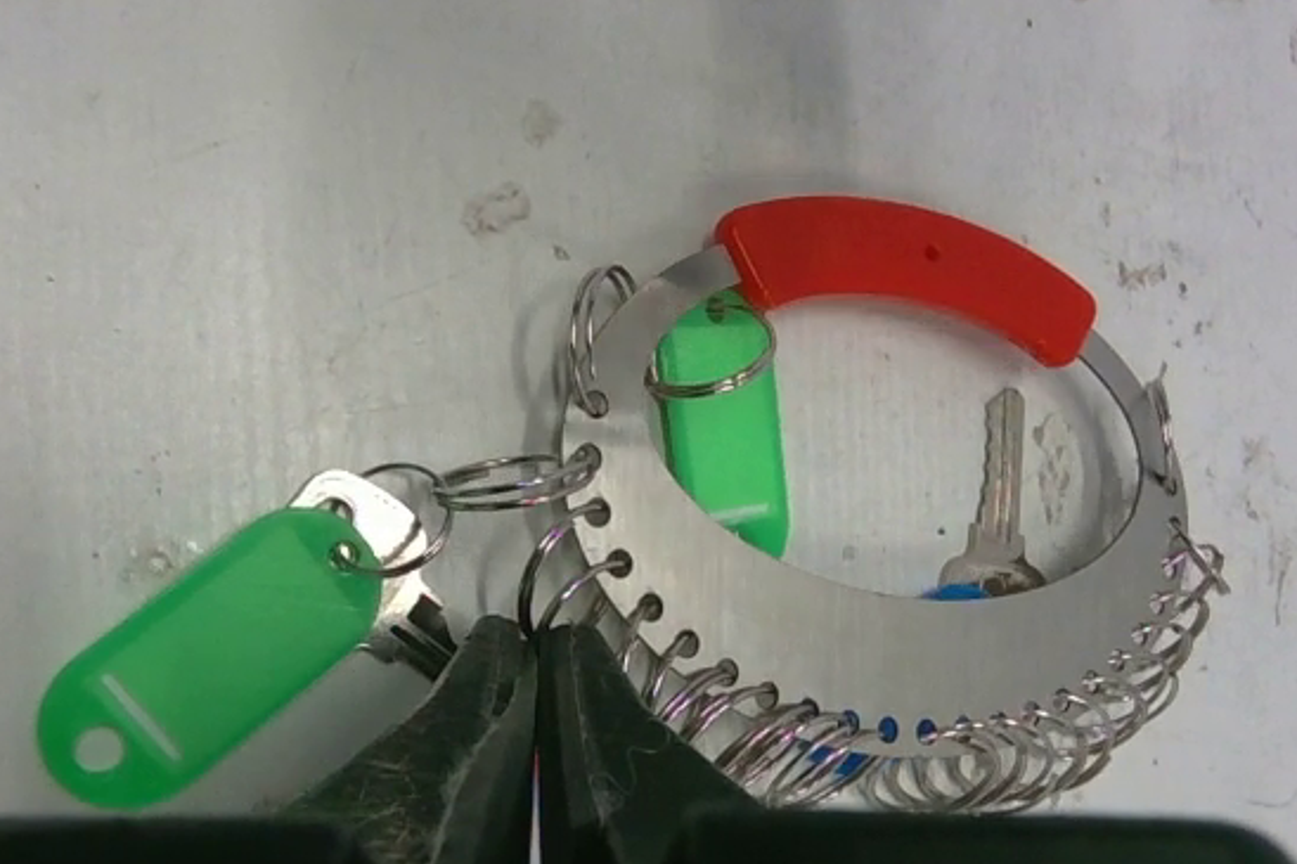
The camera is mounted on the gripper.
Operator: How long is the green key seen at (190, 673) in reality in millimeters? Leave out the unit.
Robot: 49
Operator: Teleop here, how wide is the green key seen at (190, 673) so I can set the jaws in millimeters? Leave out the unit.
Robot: 22
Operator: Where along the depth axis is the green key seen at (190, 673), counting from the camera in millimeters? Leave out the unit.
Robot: 135
